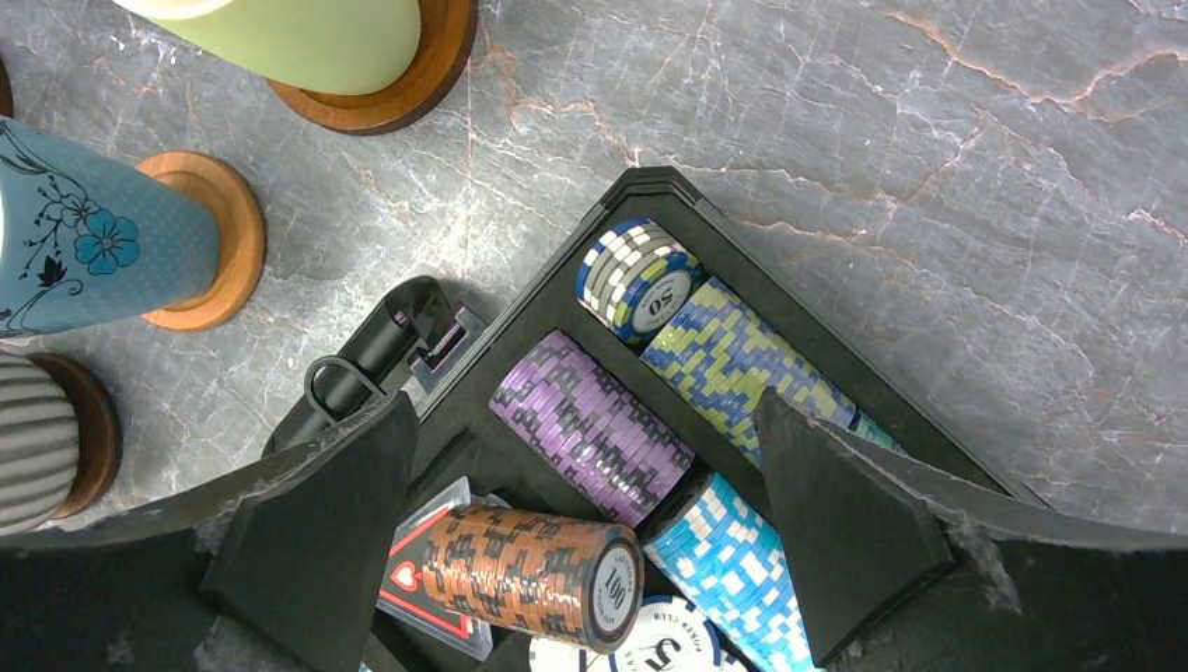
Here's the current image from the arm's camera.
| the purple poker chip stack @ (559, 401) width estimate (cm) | 3.7 |
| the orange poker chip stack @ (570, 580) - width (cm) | 3.7 |
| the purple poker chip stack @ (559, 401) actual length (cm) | 6.7 |
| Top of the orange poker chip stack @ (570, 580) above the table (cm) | 9.5 |
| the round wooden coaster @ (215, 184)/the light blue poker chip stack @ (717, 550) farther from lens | round wooden coaster |
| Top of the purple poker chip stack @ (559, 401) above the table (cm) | 6.9 |
